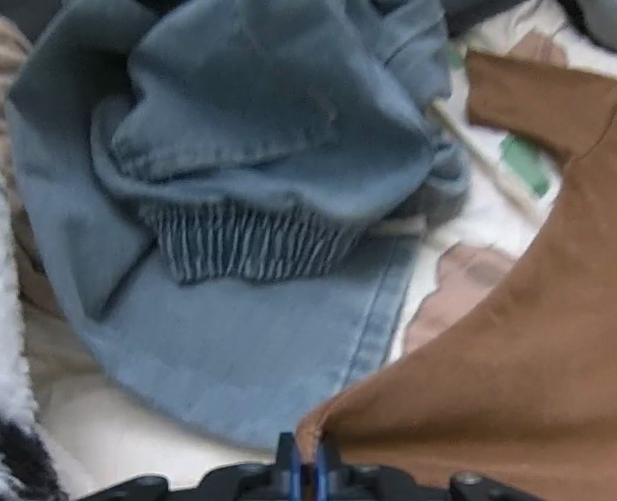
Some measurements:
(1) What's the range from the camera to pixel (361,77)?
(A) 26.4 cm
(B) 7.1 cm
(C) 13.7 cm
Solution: A
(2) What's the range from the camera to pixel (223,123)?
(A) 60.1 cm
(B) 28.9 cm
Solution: B
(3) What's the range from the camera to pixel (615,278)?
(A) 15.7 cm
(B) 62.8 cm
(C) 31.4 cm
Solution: C
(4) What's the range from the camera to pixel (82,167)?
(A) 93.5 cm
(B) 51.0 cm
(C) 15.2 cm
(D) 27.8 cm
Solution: D
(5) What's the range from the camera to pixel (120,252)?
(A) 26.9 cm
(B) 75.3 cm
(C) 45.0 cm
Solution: A
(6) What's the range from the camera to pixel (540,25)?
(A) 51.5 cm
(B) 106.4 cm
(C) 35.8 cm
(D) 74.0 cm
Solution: A
